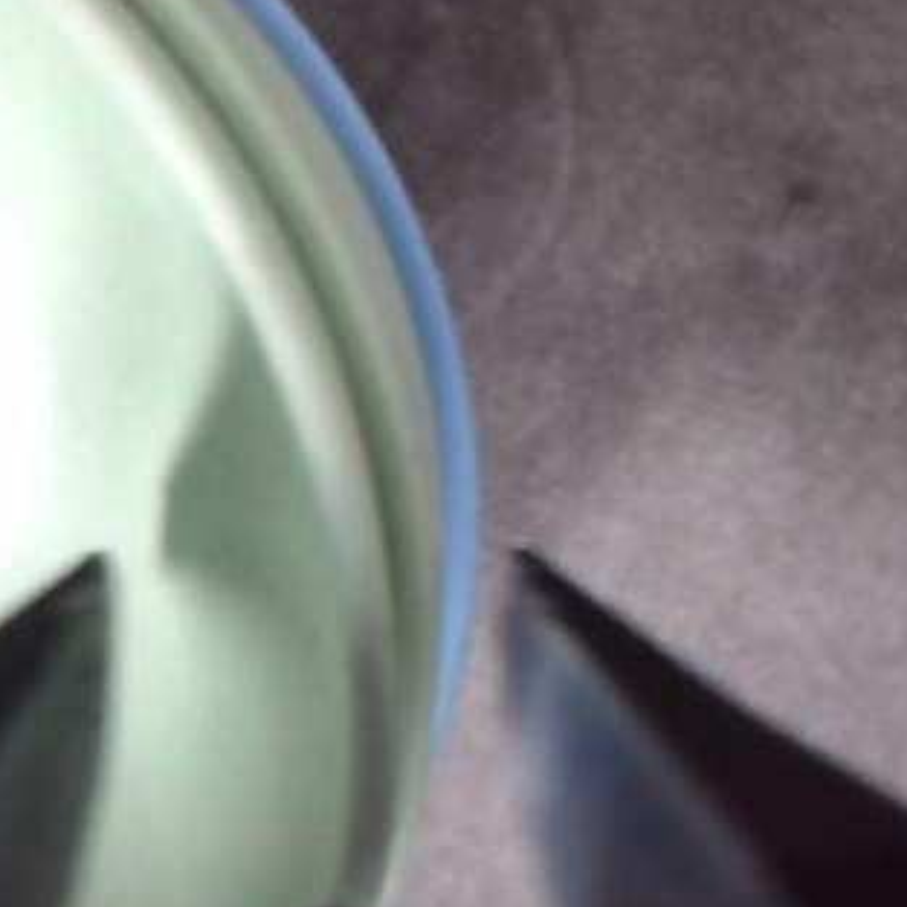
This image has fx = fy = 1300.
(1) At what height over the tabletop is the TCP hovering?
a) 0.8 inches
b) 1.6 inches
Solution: b) 1.6 inches
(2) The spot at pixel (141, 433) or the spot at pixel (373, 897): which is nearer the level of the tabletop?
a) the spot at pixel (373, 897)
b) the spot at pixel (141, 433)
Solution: b) the spot at pixel (141, 433)
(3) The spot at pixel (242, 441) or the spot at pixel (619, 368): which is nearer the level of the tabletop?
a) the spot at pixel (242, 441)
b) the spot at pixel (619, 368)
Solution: b) the spot at pixel (619, 368)
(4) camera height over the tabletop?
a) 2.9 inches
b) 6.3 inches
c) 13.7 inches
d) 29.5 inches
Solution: b) 6.3 inches
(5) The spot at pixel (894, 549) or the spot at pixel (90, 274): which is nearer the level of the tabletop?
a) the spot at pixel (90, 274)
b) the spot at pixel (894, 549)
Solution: b) the spot at pixel (894, 549)
